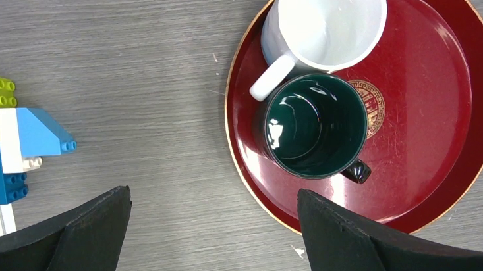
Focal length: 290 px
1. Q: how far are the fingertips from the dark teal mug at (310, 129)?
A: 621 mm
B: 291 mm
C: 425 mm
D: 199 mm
D
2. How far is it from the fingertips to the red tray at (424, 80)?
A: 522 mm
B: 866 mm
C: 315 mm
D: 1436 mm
C
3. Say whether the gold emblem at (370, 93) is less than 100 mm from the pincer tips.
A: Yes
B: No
B
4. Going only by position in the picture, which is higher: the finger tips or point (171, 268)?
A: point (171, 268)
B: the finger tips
B
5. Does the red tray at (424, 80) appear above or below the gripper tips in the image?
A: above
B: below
A
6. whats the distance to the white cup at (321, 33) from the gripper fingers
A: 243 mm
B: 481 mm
A
